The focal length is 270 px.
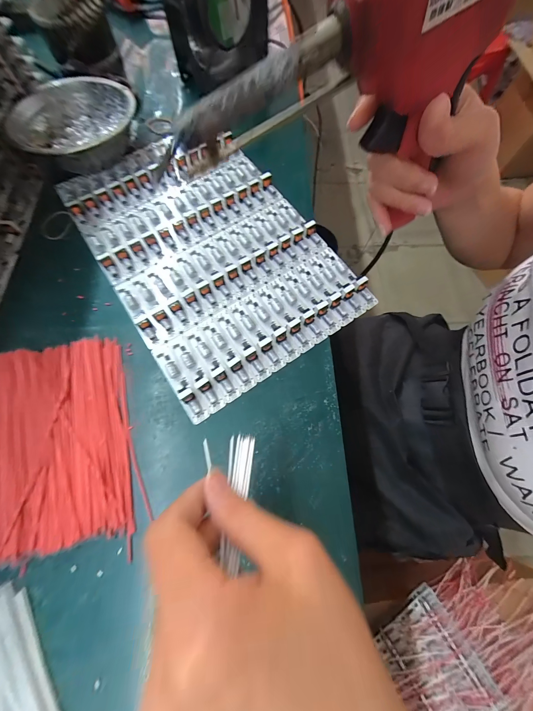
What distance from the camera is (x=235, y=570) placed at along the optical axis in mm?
118

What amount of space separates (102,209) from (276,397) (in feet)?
0.878

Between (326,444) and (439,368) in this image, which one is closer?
(326,444)

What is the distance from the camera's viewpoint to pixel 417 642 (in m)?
0.388

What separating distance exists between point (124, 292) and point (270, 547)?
23.6cm

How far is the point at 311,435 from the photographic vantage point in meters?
0.208

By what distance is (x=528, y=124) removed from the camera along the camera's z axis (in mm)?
1008

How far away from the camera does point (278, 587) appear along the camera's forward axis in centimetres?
8.9

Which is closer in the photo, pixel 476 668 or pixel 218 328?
pixel 218 328

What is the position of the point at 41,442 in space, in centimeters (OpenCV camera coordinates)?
(-16.5, 6.4, 19.4)

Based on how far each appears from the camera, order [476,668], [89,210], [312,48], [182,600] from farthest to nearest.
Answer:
[476,668] → [89,210] → [312,48] → [182,600]

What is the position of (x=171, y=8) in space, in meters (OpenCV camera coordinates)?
(-0.112, -0.410, 0.313)

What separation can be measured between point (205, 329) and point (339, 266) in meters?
0.138

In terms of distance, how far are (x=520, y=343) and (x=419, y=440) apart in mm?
157

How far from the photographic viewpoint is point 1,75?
281 mm

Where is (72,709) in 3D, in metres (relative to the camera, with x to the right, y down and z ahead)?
(-0.114, 0.208, 0.156)

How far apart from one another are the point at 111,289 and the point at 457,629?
65.1cm

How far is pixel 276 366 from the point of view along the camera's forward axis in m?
0.225

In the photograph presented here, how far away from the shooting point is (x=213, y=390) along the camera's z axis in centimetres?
21.8

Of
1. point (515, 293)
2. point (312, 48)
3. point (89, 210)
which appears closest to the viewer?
point (312, 48)

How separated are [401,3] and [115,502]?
0.303m

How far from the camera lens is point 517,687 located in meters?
0.376

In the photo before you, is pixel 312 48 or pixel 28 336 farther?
pixel 28 336
